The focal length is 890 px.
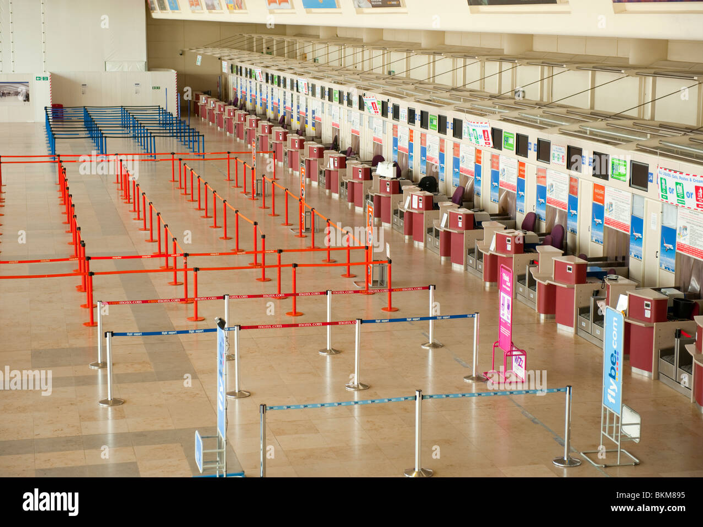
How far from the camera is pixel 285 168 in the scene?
30491 mm

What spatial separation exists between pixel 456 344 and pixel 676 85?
6099 millimetres

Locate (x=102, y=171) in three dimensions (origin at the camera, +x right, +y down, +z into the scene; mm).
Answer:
(-8364, -3104, 30133)

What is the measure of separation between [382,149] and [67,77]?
81.1 ft

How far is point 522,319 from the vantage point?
48.5 ft

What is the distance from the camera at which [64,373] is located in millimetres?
12159

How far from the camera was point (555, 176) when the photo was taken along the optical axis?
53.5ft

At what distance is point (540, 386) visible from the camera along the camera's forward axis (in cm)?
1185

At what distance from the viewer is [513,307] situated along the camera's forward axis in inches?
621

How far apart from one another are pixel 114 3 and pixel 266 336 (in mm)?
36994

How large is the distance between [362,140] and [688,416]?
16780 millimetres

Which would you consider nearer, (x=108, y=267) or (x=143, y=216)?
(x=108, y=267)

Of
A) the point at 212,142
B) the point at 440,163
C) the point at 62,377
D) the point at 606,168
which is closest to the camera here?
the point at 62,377

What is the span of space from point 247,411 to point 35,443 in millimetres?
2471

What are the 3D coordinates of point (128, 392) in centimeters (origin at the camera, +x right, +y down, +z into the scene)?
(-288, 167, 1154)

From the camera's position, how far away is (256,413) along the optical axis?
11.0 metres

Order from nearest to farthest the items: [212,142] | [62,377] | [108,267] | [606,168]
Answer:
[62,377] < [606,168] < [108,267] < [212,142]

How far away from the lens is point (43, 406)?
11.0 metres

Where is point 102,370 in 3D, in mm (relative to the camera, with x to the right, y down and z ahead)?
(-3417, 1470, 12283)

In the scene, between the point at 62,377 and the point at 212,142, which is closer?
the point at 62,377

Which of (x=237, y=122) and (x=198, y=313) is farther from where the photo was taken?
(x=237, y=122)

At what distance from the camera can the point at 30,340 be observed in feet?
44.4

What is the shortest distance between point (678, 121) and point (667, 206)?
119 inches
